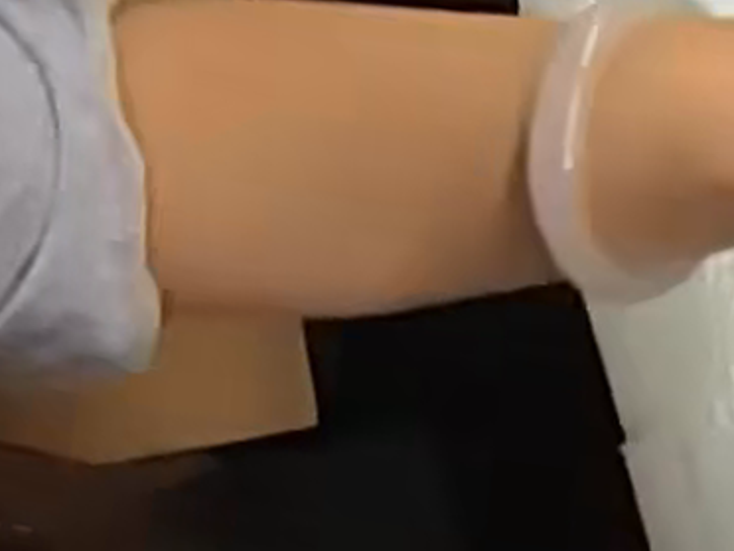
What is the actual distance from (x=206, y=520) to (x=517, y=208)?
313 millimetres

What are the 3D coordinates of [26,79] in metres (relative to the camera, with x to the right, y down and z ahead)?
(-0.076, -0.044, 0.357)

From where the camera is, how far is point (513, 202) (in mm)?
345

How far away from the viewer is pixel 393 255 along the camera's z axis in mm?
371

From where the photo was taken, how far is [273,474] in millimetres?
616

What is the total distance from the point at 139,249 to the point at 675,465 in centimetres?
16.3

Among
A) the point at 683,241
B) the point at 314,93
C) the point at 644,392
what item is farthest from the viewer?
the point at 644,392

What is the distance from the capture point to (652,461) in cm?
43.8

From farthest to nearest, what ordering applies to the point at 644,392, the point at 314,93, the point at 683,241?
the point at 644,392 > the point at 314,93 > the point at 683,241

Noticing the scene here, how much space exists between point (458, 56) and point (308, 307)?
0.281ft

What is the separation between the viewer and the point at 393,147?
0.349 metres

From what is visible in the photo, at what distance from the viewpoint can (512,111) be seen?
1.098 ft

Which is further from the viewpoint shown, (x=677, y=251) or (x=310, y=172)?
(x=310, y=172)

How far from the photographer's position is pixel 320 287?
1.277 feet

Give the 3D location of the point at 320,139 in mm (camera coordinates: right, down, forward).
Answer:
(-10, -31, 356)

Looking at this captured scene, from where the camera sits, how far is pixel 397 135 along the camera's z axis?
0.348m

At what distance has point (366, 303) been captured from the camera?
15.37 inches

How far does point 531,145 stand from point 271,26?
0.083 m

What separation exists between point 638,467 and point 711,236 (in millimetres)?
137

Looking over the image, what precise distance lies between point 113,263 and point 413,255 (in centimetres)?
7.2

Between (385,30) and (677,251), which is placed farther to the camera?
(385,30)

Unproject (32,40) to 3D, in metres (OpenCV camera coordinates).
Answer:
(-0.077, -0.054, 0.368)
